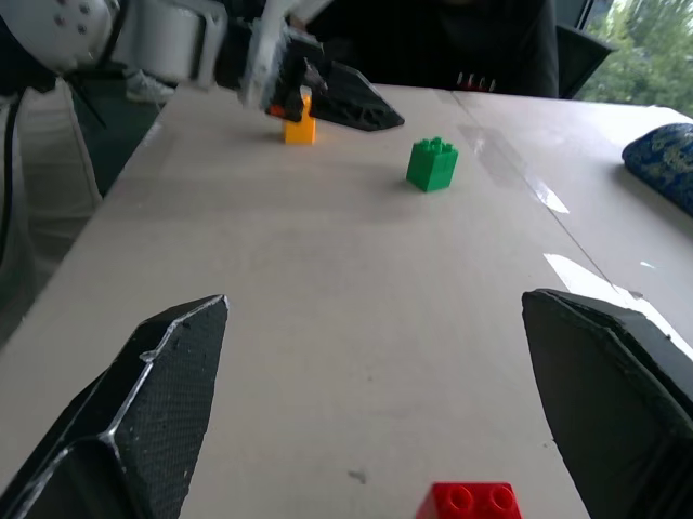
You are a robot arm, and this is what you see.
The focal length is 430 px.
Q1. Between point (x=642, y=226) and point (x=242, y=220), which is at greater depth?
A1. point (x=642, y=226)

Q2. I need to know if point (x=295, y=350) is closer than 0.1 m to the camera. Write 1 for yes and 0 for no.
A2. 0

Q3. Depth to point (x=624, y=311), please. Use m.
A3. 0.075 m

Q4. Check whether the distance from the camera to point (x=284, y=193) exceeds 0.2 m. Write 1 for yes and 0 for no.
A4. 1

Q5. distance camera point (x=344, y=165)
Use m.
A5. 0.410 m

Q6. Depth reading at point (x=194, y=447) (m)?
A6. 0.080 m

